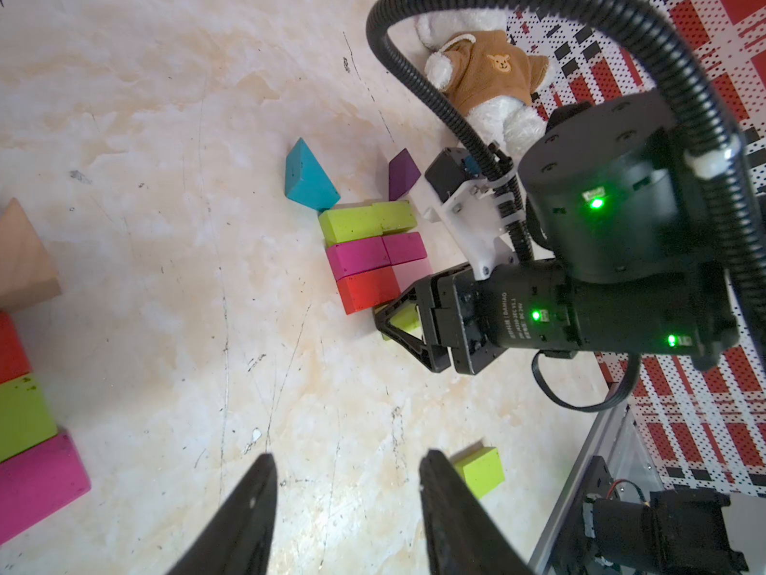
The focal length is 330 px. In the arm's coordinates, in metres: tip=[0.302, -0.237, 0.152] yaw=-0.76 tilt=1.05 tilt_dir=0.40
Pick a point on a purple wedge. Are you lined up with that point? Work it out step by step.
Purple wedge: at (402, 173)
Spot straight below the gripper: (219, 461)
Offset right in the image ≈ 0.145 m
Offset up in the image ≈ 0.265 m
Image right, in the arm's axes = (cos(yaw), sin(yaw)) = (cos(-0.76), sin(-0.76)) = (0.725, -0.689)
Image up, in the arm's axes = (-sin(yaw), cos(yaw)) = (0.689, 0.725)
Move = offset right × image right + offset up × image up = 0.145 × (0.725, -0.689) + 0.265 × (0.689, 0.725) = (0.288, 0.092) m
Target = tip + move = (0.302, -0.237) + (0.288, 0.092) = (0.590, -0.145) m
Length of the move = √(0.288² + 0.092²) = 0.302 m
Lined up (within 0.02 m)? 0.302 ≥ 0.02, so no
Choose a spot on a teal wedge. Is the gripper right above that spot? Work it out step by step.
Teal wedge: at (307, 176)
Spot straight below the gripper: (219, 461)
Offset right in the image ≈ 0.027 m
Offset up in the image ≈ 0.195 m
Image right, in the arm's axes = (cos(yaw), sin(yaw)) = (cos(-0.76), sin(-0.76)) = (0.725, -0.689)
Image up, in the arm's axes = (-sin(yaw), cos(yaw)) = (0.689, 0.725)
Move = offset right × image right + offset up × image up = 0.027 × (0.725, -0.689) + 0.195 × (0.689, 0.725) = (0.154, 0.123) m
Target = tip + move = (0.302, -0.237) + (0.154, 0.123) = (0.456, -0.114) m
Length of the move = √(0.154² + 0.123²) = 0.197 m
Lined up (within 0.02 m)? 0.197 ≥ 0.02, so no
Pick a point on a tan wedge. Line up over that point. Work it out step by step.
Tan wedge: at (3, 266)
Spot straight below the gripper: (219, 461)
Offset right in the image ≈ -0.116 m
Offset up in the image ≈ 0.076 m
Image right, in the arm's axes = (cos(yaw), sin(yaw)) = (cos(-0.76), sin(-0.76)) = (0.725, -0.689)
Image up, in the arm's axes = (-sin(yaw), cos(yaw)) = (0.689, 0.725)
Move = offset right × image right + offset up × image up = -0.116 × (0.725, -0.689) + 0.076 × (0.689, 0.725) = (-0.032, 0.135) m
Target = tip + move = (0.302, -0.237) + (-0.032, 0.135) = (0.270, -0.102) m
Length of the move = √((-0.032)² + 0.135²) = 0.139 m
Lined up already (within 0.02 m)? 0.139 ≥ 0.02, so no
